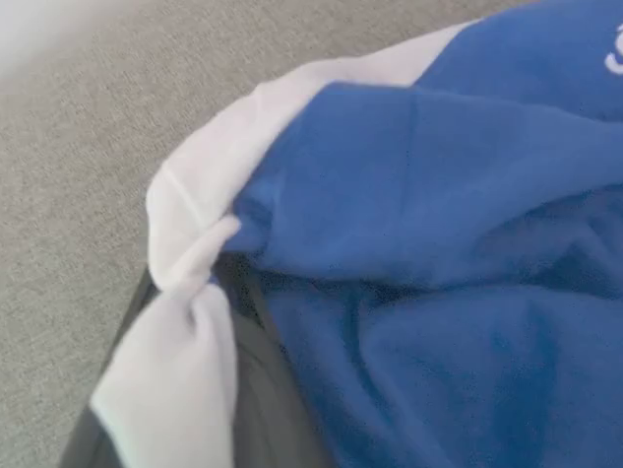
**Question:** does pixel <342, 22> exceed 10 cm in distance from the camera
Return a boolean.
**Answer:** True

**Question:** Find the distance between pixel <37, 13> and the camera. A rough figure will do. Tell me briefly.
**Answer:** The depth is 28 cm.

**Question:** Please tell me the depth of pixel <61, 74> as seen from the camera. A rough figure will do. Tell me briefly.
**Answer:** 20 cm, roughly.

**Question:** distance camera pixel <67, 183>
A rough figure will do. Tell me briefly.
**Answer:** The camera is 18 cm from pixel <67, 183>.

